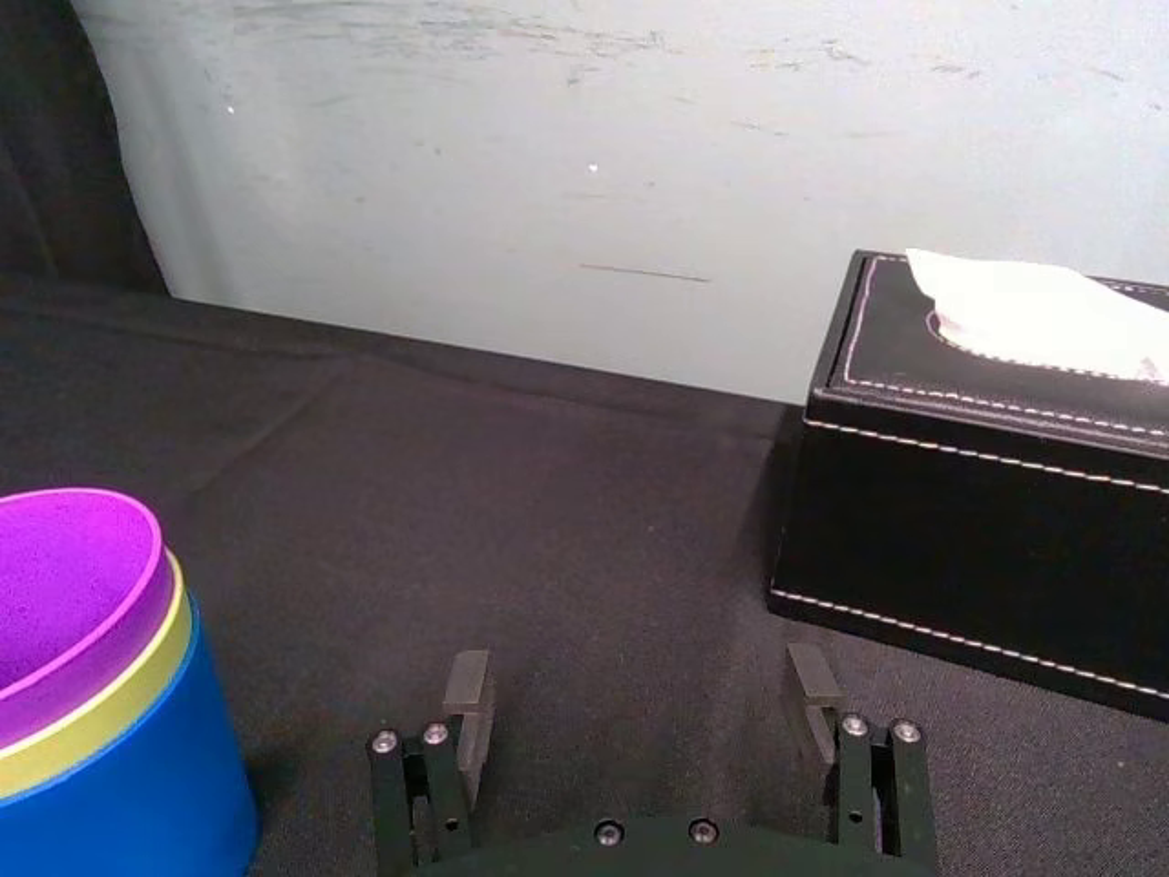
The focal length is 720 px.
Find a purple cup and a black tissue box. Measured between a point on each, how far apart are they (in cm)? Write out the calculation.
Purple cup: at (86, 583), depth ≈ 17.3 cm
Black tissue box: at (976, 519), depth ≈ 21.1 cm
Offset across the image ≈ 23.6 cm
Depth offset = 21.1 − 17.3 = 3.8 cm
Total distance = √(offset across the image² + depth offset²) = √(23.6² + 3.8²) = 23.9 cm
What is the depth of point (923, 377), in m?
0.215
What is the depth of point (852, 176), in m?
0.539
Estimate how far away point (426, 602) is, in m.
0.273
